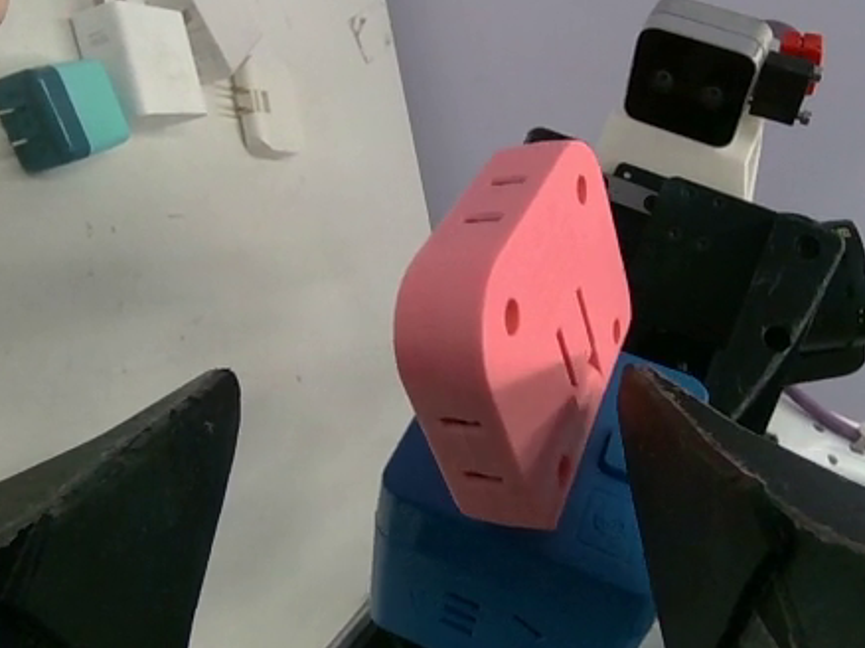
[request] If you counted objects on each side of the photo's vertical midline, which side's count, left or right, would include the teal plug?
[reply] left
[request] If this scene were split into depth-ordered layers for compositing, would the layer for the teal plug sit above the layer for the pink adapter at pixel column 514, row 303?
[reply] no
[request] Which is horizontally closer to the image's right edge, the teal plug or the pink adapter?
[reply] the pink adapter
